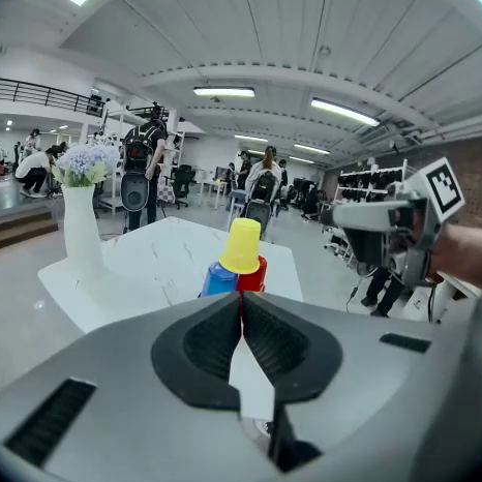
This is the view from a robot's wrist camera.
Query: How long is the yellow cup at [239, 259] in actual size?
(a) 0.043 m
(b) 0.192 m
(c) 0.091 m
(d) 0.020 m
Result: (c) 0.091 m
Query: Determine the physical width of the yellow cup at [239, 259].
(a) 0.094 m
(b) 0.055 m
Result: (b) 0.055 m
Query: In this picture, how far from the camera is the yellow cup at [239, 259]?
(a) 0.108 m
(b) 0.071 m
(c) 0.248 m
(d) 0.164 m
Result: (c) 0.248 m
